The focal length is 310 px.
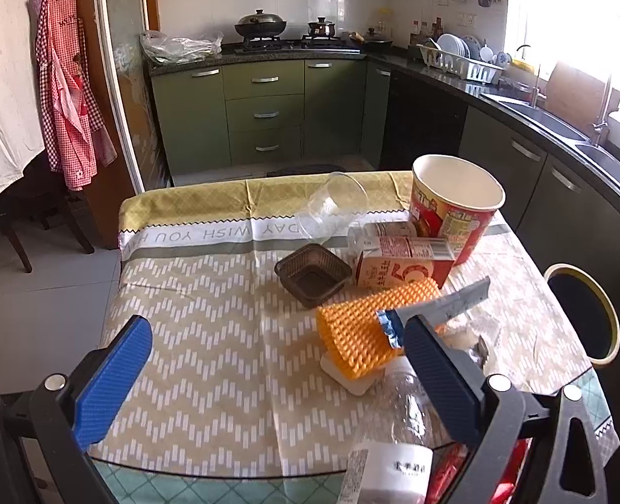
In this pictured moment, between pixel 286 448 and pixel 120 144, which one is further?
pixel 120 144

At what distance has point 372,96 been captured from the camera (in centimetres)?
164.2

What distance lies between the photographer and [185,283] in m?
0.35

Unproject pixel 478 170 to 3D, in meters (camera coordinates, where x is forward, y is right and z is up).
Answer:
(0.386, 0.249, 0.113)

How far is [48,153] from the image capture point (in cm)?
79.0

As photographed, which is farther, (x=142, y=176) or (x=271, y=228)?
(x=142, y=176)

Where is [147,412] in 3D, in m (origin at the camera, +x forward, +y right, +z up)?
(0.229, -0.148, -0.155)

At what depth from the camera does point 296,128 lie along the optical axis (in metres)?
1.77

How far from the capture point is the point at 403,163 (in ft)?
5.02

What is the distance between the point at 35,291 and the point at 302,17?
2.42 meters

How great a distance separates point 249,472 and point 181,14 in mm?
2297

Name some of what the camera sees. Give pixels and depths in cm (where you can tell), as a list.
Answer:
- patterned tablecloth [200, 355]: 28.3 cm
- clear cup [334, 206]
- clear bottle [384, 469]
- orange mesh [363, 331]
- brown tray [311, 274]: 37.0 cm
- blue-grey wrapper [443, 306]: 26.4 cm

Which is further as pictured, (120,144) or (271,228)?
(120,144)

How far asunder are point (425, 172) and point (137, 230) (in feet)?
1.44

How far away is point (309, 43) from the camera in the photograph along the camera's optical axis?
1594 millimetres

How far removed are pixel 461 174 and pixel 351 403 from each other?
345 mm

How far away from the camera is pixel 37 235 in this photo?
4.602ft

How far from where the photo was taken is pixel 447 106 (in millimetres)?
1070
